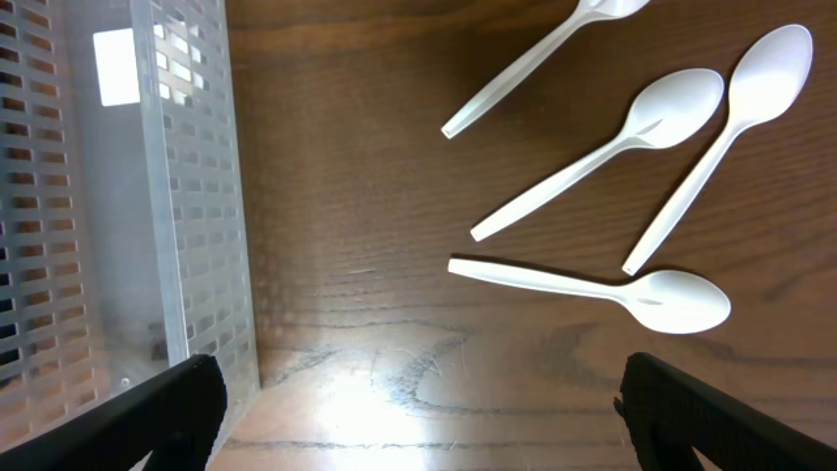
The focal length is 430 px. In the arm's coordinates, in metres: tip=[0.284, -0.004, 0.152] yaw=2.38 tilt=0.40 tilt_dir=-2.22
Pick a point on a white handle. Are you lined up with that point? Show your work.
White handle: at (536, 196)
Where the gripper would land: (429, 282)
Offset right in the image: about 0.063 m
Offset up in the image: about 0.052 m
Image right, in the arm's axes = (cos(yaw), sin(yaw)) = (cos(2.38), sin(2.38)) = (-0.724, 0.690)
Image up, in the arm's axes = (-sin(yaw), cos(yaw)) = (-0.690, -0.724)
Move = offset right * image right + offset up * image up = 0.063 * (-0.724, 0.690) + 0.052 * (-0.690, -0.724) = (-0.081, 0.006) m
Goal = tip + move = (0.284, -0.004) + (-0.081, 0.006) = (0.203, 0.002) m
Distance to move = sqrt((-0.081)^2 + 0.006^2) = 0.081 m
Lined up (within 0.02 m)? 0.081 >= 0.02, so no
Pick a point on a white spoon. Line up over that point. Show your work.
White spoon: at (774, 66)
Where the gripper would land: (429, 282)
Offset right in the image: about 0.194 m
Offset up in the image: about 0.126 m
Image right, in the arm's axes = (cos(yaw), sin(yaw)) = (cos(2.38), sin(2.38)) = (-0.724, 0.690)
Image up, in the arm's axes = (-sin(yaw), cos(yaw)) = (-0.690, -0.724)
Move = offset right * image right + offset up * image up = 0.194 * (-0.724, 0.690) + 0.126 * (-0.690, -0.724) = (-0.227, 0.043) m
Goal = tip + move = (0.284, -0.004) + (-0.227, 0.043) = (0.057, 0.039) m
Distance to move = sqrt((-0.227)^2 + 0.043^2) = 0.231 m
Lined up before moving (within 0.02 m)? 0.231 >= 0.02, so no
